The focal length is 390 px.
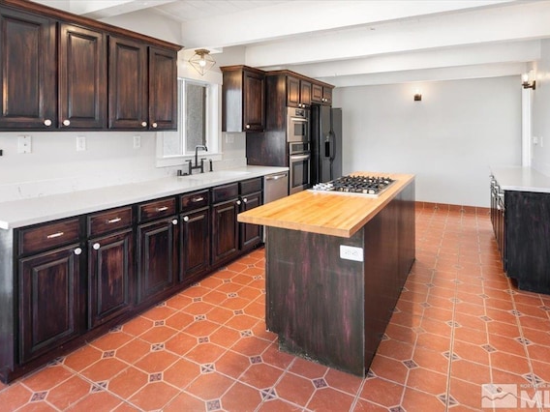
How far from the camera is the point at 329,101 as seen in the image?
22.8 ft

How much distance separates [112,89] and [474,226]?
17.8 ft

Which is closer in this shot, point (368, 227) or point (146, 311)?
point (368, 227)

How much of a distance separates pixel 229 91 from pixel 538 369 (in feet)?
13.6

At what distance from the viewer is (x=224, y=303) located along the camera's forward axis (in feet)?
10.6

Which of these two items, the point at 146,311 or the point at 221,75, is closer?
the point at 146,311

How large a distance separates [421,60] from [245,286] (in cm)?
412

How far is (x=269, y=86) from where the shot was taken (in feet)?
17.4

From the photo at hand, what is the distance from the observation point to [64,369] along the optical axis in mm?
2305

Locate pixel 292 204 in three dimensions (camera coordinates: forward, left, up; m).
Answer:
(2.67, -0.12, 0.01)

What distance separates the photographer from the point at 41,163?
2856 mm

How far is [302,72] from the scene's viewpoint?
6.44m

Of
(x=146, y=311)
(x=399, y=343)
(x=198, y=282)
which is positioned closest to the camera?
(x=399, y=343)

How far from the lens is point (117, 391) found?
2109 millimetres

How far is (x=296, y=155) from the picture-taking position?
561 centimetres

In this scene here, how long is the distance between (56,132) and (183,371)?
200 cm

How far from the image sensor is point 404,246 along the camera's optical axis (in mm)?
3626

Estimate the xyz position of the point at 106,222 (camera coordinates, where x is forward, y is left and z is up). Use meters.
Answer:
(2.63, 1.15, -0.11)

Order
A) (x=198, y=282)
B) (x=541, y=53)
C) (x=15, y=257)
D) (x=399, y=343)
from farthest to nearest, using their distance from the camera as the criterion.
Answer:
(x=541, y=53), (x=198, y=282), (x=399, y=343), (x=15, y=257)

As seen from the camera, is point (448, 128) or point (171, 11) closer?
point (171, 11)

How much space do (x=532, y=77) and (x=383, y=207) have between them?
4445 millimetres

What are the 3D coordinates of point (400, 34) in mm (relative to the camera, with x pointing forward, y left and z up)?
(4425, -1420, 1947)

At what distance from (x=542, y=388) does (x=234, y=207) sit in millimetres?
2934
